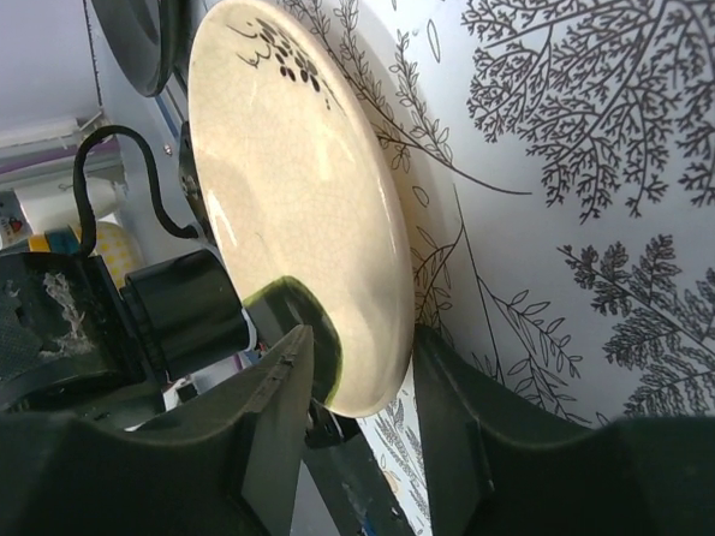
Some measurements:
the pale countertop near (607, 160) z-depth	0.084 m
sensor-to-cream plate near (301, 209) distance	0.185 m
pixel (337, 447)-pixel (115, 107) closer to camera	pixel (337, 447)
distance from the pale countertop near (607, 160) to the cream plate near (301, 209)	0.121 m
